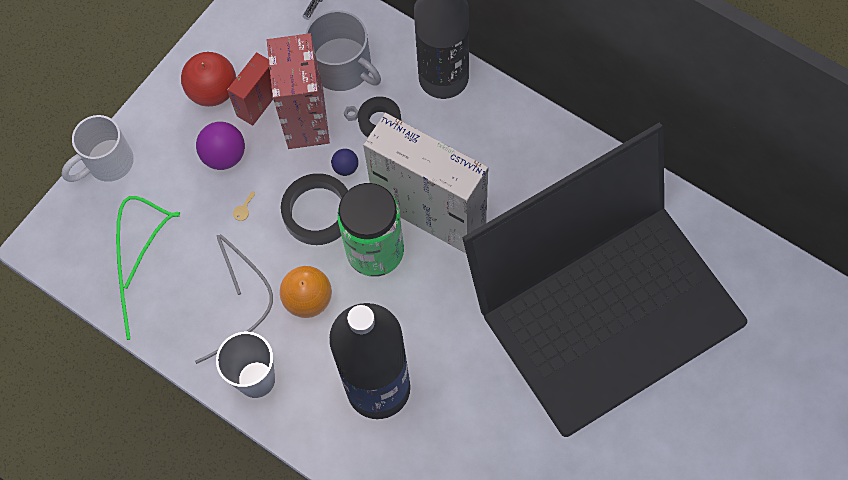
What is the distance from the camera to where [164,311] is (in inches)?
70.25

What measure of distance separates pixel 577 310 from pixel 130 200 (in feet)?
2.185

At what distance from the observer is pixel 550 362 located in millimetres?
1726

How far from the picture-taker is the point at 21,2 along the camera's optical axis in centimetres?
306.3

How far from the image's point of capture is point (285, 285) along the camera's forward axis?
1730mm

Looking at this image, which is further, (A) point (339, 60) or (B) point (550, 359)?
(A) point (339, 60)

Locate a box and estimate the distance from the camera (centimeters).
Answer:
(428,180), 163.6 centimeters

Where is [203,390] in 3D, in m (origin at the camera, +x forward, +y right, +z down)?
(1.741, -0.303, 0.207)

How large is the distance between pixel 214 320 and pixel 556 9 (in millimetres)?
671

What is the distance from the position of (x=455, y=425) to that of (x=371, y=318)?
0.329 meters

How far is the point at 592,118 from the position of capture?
2.077 metres

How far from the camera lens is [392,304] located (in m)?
1.778

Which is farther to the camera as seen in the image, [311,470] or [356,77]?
[356,77]

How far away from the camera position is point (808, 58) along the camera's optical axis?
5.238 feet

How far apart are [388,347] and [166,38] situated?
173.4 cm

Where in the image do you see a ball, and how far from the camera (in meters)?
(344, 162), 1.819 meters

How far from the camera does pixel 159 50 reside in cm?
300.3

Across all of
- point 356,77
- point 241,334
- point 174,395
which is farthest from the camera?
point 174,395

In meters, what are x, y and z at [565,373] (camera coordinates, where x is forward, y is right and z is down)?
(1.721, 0.192, 0.181)
